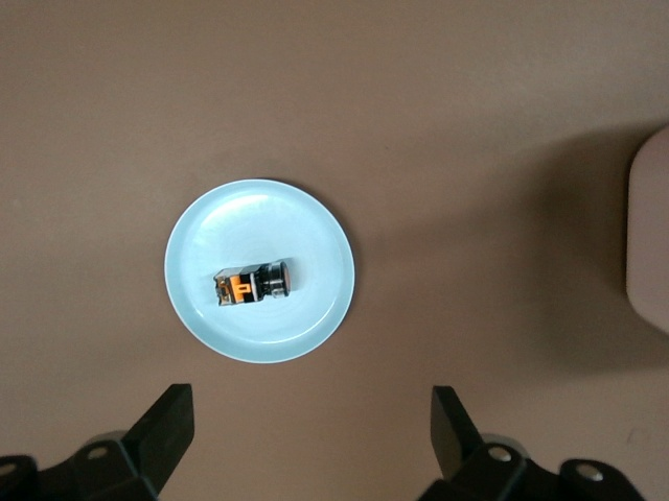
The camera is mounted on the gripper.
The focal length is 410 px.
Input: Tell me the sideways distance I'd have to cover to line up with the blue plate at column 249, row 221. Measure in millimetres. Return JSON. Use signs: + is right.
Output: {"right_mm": -76}
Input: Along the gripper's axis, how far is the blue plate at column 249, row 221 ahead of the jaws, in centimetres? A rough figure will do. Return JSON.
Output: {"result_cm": 24}
